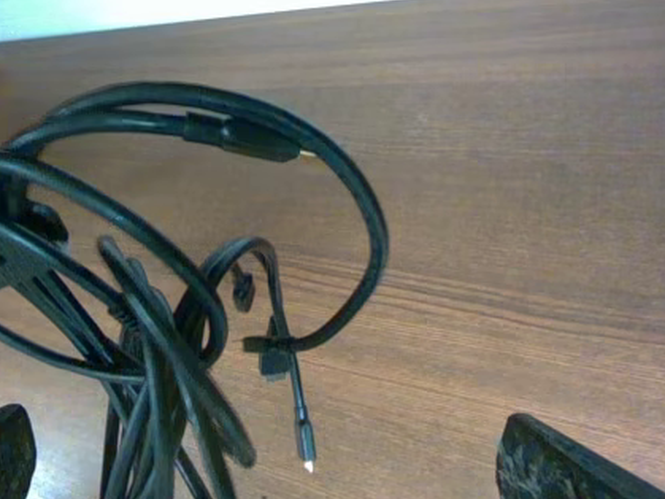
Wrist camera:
1. How far away from the viewer does the surface at column 508, row 59 sit?
(a) 126 cm
(b) 59 cm
(c) 28 cm
(b)
2. Which sits in front relative to the camera, the surface at column 557, row 272 or the surface at column 384, row 24?
(a) the surface at column 384, row 24
(b) the surface at column 557, row 272
(b)
3. Measured from the camera, is the surface at column 178, row 210 farther than the surface at column 230, row 313?
(a) Yes
(b) No
(a)
4. Which is closer to where the photo was taken from, the surface at column 337, row 46 or the surface at column 437, row 439?
(a) the surface at column 437, row 439
(b) the surface at column 337, row 46
(a)
5. Give an estimate of the distance between the surface at column 557, row 272 and the surface at column 508, row 59.
(a) 26 cm
(b) 53 cm
(c) 109 cm
(a)
